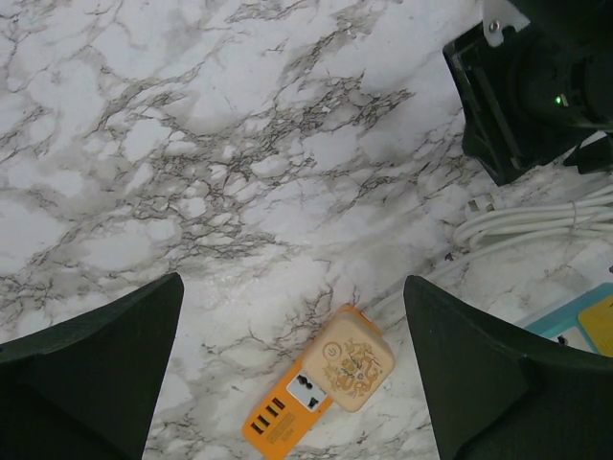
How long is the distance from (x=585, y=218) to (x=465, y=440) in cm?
32.1

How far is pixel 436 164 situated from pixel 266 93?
7.60 inches

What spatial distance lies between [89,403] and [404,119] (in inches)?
14.51

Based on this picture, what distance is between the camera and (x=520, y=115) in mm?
233

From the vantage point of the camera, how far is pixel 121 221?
410 millimetres

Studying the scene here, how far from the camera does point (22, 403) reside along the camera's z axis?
6.7 centimetres

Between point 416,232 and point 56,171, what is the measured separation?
0.403m

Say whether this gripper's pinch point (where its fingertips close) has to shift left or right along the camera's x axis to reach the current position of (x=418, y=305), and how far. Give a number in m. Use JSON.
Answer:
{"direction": "right", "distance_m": 0.045}

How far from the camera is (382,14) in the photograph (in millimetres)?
394

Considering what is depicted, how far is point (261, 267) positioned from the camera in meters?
0.391

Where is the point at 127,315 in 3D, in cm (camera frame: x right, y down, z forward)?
(-5.1, 2.3, 10.4)

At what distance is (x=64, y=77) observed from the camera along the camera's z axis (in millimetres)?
429

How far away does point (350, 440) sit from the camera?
1.219ft

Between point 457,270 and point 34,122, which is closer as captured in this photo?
point 457,270

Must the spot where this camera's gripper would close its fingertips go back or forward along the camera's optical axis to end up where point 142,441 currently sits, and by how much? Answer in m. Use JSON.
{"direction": "back", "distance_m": 0.035}

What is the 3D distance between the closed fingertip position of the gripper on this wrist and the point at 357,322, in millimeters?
162

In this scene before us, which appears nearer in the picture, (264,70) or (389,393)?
(389,393)

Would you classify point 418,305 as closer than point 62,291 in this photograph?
Yes

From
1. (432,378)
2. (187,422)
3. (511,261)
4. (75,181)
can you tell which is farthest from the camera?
(75,181)

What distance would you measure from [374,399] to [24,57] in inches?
21.58

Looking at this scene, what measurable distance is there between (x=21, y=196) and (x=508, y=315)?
0.541 meters

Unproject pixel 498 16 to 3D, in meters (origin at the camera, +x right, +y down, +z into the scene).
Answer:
(0.111, -0.128, 0.219)

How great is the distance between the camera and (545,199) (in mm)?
365

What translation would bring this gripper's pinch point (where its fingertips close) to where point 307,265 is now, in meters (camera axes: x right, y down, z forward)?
(0.005, 0.013, 0.237)

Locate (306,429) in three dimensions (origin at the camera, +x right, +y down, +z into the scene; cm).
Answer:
(-0.3, 18.1, 34.7)

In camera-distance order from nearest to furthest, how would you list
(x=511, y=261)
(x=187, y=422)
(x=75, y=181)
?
1. (x=511, y=261)
2. (x=187, y=422)
3. (x=75, y=181)

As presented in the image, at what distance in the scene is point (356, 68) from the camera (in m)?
0.393
